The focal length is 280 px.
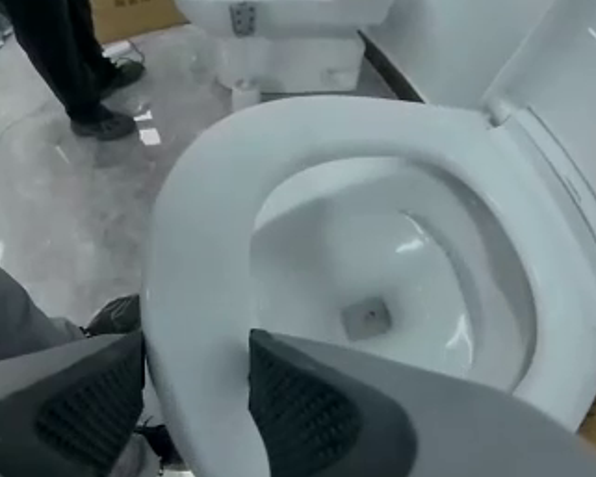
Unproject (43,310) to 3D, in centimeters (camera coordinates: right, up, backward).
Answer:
(-64.6, -22.4, -54.1)

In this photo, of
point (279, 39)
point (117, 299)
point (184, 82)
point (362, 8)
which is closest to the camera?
point (117, 299)

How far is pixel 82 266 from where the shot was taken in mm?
618

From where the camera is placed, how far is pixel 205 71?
104.6 cm

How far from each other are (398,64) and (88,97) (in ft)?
4.038

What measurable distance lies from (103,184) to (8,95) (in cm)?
105.9

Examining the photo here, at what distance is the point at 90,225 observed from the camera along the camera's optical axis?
667mm

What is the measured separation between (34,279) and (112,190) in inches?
14.36

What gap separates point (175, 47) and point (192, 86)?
388 millimetres

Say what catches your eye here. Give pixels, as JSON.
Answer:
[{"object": "seat", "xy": [212, 180]}]

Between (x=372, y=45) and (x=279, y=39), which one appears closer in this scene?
(x=279, y=39)

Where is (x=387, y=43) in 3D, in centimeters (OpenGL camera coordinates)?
(42.1, 77.7, -104.8)

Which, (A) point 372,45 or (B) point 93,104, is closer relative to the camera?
(B) point 93,104

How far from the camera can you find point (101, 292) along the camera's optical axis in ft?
1.984

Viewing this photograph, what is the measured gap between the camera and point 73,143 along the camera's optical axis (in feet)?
2.545

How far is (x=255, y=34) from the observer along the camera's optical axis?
748mm

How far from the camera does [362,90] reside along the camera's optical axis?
1103 millimetres

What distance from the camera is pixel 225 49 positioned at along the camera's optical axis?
79.5cm
